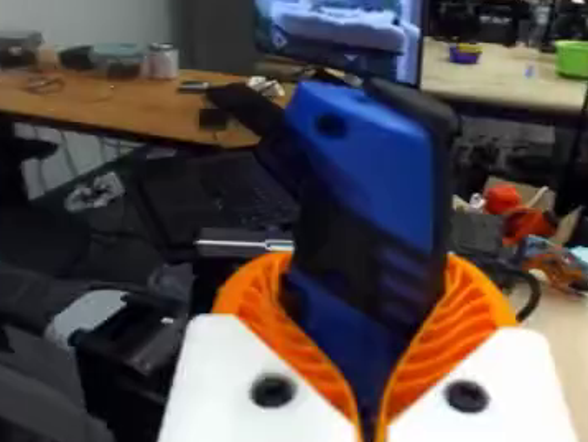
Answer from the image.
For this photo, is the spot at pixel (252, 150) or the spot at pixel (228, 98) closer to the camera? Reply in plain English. It's the spot at pixel (252, 150).
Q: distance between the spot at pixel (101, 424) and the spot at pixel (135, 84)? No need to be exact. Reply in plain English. Around 5 ft, point to point.
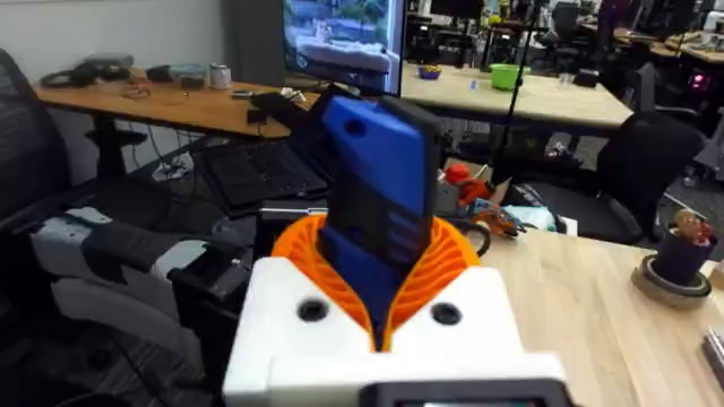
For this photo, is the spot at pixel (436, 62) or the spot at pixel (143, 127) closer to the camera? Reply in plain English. It's the spot at pixel (143, 127).
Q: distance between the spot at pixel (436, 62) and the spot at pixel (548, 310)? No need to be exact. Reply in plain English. Around 8 ft, point to point.
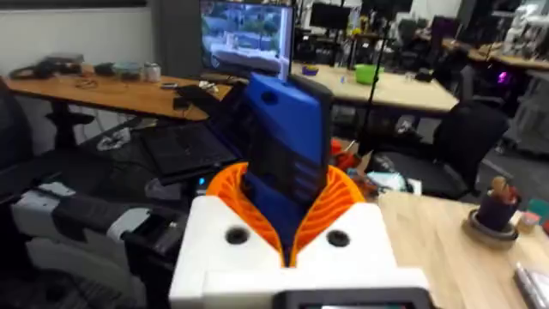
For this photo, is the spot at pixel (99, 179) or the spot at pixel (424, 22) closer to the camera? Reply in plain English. It's the spot at pixel (99, 179).
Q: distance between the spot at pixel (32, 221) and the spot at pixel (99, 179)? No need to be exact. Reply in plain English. Around 4 ft, point to point.
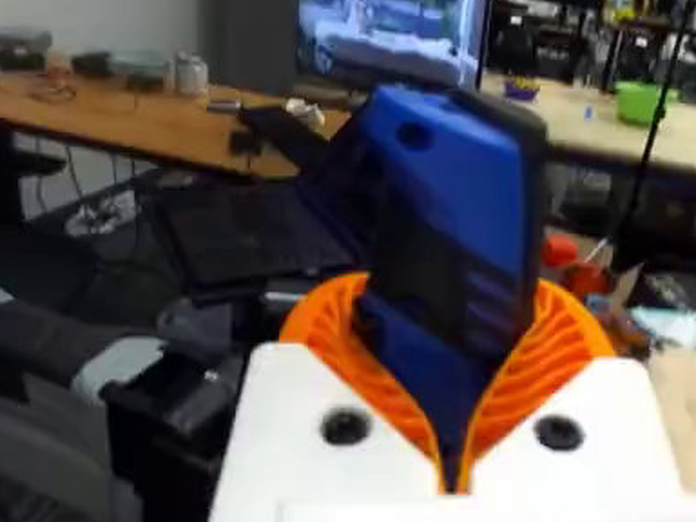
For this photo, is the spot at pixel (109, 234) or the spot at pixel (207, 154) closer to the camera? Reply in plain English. It's the spot at pixel (207, 154).
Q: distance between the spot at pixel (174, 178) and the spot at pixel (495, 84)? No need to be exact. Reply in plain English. Around 4 ft, point to point.
